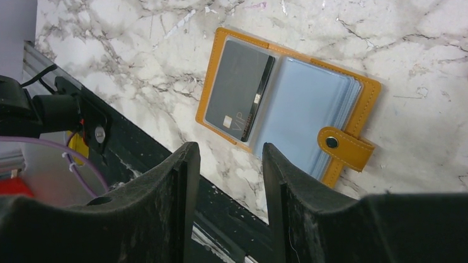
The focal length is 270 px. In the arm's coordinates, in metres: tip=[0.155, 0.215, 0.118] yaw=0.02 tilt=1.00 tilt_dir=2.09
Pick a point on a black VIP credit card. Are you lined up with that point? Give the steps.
Black VIP credit card: pixel (246, 64)
Going straight down, the gripper lands at: (302, 132)
Error right in the picture ≈ -0.053 m
Error up in the picture ≈ 0.059 m
Picture right, in the arm's axes = (cos(yaw), sin(yaw)) = (cos(0.02), sin(0.02)) = (1.000, 0.020)
Picture up, in the arm's axes = (-sin(yaw), cos(yaw)) = (-0.020, 1.000)
Move = error right × picture right + error up × picture up = -0.053 × (1.000, 0.020) + 0.059 × (-0.020, 1.000) = (-0.054, 0.058) m
Target = tip + move = (0.155, 0.215) + (-0.054, 0.058) = (0.101, 0.273) m
Distance to move = √((-0.054)² + 0.058²) = 0.079 m
Lined up (within 0.02 m)? 0.079 ≥ 0.02, so no
